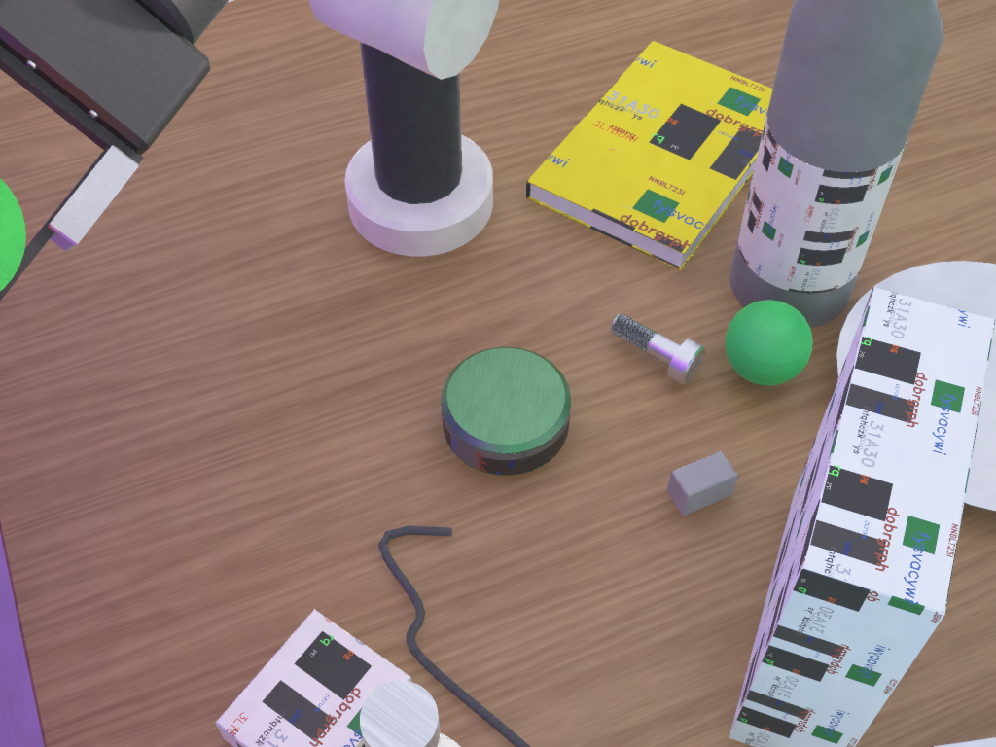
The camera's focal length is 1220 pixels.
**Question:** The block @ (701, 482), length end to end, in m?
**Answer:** 0.043 m

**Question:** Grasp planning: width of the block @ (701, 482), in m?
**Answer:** 0.029 m

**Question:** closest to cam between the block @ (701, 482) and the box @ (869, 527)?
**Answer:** the box

